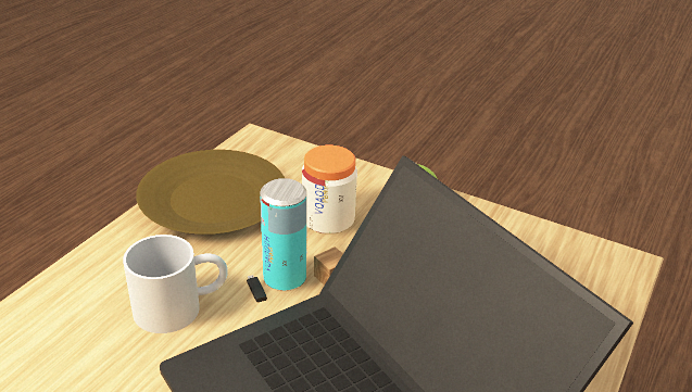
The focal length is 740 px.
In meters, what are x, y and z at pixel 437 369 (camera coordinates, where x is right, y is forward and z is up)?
(0.092, 0.743, -0.175)

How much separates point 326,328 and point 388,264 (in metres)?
0.101

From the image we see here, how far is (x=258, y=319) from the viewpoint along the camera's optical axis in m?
0.849

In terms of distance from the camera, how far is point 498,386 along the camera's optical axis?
695 millimetres

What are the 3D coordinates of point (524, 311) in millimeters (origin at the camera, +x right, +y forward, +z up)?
(166, 695, -108)

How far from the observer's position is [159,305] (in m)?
0.800

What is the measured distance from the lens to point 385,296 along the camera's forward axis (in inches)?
31.76

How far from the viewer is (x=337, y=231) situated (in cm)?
97.9

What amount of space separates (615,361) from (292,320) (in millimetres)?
359

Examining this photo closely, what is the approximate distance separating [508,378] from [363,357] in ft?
0.547

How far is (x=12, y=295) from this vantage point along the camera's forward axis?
0.864m

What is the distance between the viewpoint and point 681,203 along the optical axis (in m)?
2.704

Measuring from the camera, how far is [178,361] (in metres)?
0.777
